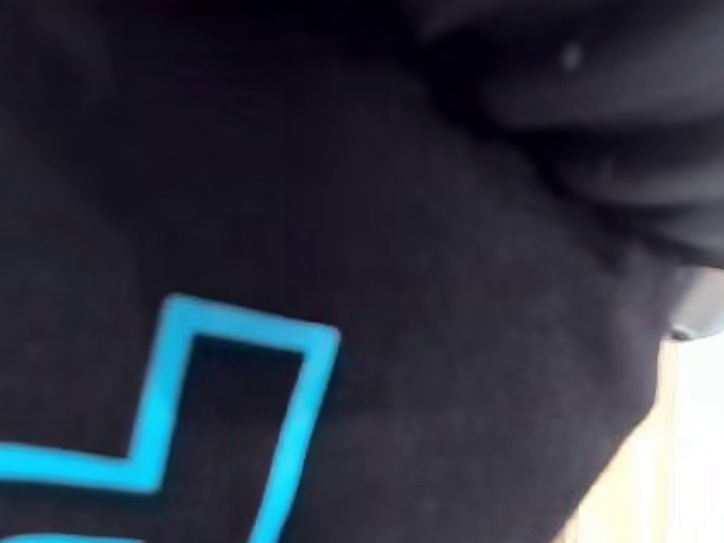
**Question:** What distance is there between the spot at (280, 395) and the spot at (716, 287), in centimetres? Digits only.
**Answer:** 7.0

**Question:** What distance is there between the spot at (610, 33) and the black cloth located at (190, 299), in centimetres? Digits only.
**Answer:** 5.0

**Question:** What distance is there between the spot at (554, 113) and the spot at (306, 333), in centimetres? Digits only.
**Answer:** 3.9

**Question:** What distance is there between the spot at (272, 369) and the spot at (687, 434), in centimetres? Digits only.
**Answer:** 33.0

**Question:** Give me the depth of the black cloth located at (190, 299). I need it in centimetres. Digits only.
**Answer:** 5.7

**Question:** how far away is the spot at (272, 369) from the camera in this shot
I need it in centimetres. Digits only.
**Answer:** 6.1

